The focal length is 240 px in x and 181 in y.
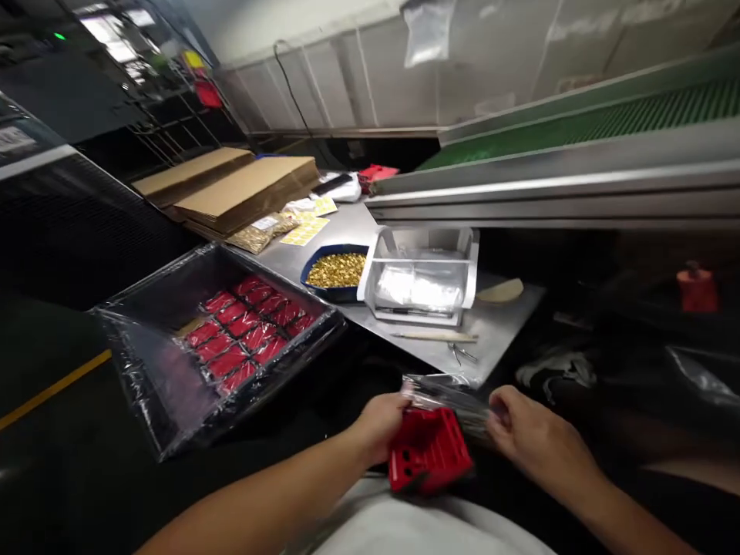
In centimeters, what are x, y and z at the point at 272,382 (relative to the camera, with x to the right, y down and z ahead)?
(-16.4, 23.4, 39.5)

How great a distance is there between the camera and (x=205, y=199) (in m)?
0.839

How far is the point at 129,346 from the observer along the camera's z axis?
50.8cm

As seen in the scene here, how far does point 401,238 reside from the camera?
577 mm

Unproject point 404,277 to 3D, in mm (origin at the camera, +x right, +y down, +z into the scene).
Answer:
(73, 0, 512)

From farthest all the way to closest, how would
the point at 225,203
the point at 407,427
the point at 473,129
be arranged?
the point at 225,203, the point at 473,129, the point at 407,427

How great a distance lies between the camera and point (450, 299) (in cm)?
48.0

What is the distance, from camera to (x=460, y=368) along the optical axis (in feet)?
1.327

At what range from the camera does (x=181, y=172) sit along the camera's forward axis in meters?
1.106

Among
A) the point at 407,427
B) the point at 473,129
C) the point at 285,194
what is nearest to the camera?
the point at 407,427

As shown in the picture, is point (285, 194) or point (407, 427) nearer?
point (407, 427)

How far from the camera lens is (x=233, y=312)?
70.5 cm

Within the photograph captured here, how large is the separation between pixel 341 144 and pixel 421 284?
43.23 inches

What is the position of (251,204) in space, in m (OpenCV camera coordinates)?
(-0.400, -0.329, 0.791)

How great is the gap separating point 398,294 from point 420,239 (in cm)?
19.6

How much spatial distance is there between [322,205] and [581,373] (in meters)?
1.033

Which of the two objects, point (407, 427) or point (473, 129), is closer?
point (407, 427)

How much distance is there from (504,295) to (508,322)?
67 millimetres

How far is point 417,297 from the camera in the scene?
19.13 inches

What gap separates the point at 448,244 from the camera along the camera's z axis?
1.864 feet

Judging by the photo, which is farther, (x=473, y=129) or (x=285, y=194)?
(x=285, y=194)

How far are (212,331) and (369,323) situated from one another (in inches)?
18.89

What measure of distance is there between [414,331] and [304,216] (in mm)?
643
